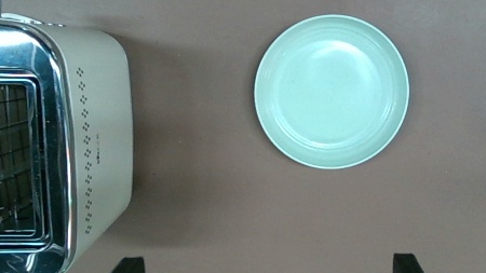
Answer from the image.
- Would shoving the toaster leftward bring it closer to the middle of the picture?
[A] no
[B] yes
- A
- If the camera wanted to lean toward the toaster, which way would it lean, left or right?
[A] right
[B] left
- B
